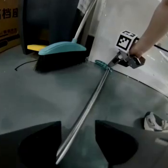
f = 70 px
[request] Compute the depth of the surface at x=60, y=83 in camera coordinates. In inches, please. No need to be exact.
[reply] About 9in
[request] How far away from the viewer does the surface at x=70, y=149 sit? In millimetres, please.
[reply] About 118mm
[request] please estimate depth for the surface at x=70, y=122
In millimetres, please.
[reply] About 155mm
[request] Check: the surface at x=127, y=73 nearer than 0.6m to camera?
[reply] Yes
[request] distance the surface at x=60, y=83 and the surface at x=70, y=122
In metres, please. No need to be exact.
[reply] About 0.14m
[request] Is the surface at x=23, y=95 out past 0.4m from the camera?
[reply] No
